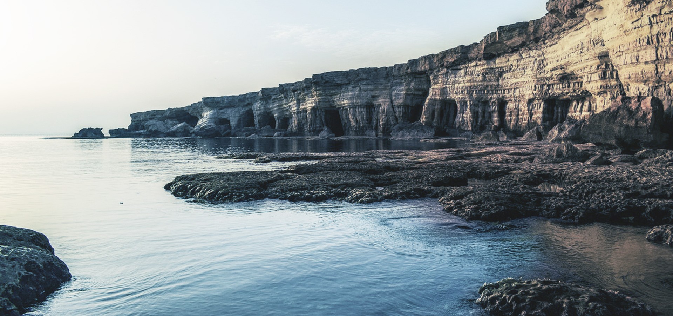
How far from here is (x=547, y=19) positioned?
153 feet

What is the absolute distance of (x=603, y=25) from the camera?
35500 millimetres

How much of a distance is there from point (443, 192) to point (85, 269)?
11.8m

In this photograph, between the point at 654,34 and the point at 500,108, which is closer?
the point at 654,34

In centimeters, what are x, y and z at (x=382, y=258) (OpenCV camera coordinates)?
(97, 210, 885)

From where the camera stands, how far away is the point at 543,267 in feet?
25.8

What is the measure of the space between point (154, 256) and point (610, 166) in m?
18.9

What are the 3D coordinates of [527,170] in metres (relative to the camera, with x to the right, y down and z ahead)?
(8.59, 0.56, 19.09)

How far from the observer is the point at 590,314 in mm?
5527

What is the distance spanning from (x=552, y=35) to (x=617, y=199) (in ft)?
136

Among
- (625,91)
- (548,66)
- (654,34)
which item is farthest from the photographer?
(548,66)

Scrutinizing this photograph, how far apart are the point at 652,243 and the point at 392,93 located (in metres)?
70.9

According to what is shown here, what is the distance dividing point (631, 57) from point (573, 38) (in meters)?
11.8

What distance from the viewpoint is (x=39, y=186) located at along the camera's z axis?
22500mm

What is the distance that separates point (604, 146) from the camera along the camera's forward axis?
85.2ft

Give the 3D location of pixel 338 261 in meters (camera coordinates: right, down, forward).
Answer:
(0.04, 2.14, 8.78)

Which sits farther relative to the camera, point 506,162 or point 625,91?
point 625,91

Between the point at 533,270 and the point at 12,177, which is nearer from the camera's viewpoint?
the point at 533,270

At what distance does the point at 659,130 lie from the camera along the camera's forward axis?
74.7 feet

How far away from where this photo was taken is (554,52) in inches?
1821

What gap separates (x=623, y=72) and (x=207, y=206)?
3292 centimetres

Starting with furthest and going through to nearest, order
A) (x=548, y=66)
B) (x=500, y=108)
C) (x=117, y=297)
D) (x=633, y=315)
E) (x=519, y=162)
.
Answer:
(x=500, y=108) > (x=548, y=66) > (x=519, y=162) > (x=117, y=297) > (x=633, y=315)

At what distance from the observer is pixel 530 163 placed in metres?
22.3
